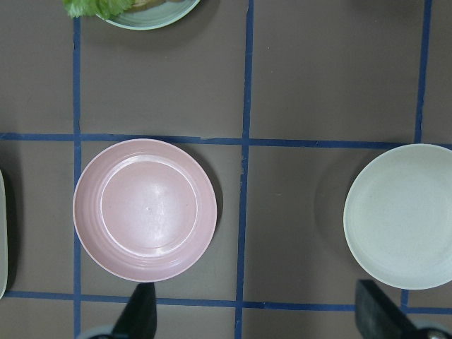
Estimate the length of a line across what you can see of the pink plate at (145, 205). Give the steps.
Physical size ~ 20.2 cm
Opposite edges: (73, 210), (216, 210)
Size in pixels = 216 - 73 = 143 px
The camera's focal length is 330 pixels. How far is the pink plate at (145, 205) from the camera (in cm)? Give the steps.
Distance = focal length * physical size / size in pixels = 330 * 20.2 / 143 = 46.6 cm
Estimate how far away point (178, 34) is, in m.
0.462
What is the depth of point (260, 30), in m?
0.460
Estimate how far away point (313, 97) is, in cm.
46.5
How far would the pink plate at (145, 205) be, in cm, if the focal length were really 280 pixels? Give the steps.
Distance = focal length * physical size / size in pixels = 280 * 20.2 / 143 = 39.6 cm
